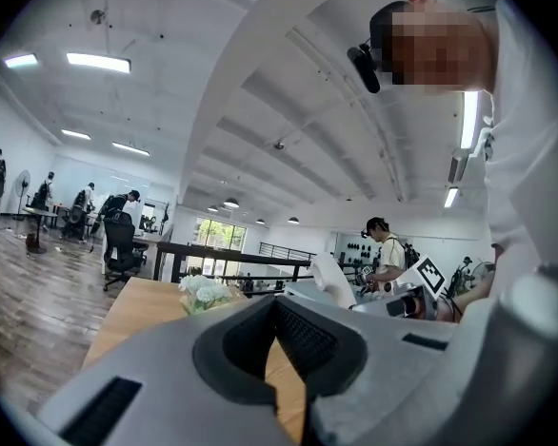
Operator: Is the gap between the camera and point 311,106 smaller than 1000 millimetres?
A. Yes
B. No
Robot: B
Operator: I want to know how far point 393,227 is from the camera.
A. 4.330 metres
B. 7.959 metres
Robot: A
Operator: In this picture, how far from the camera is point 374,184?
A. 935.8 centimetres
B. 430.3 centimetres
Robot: B
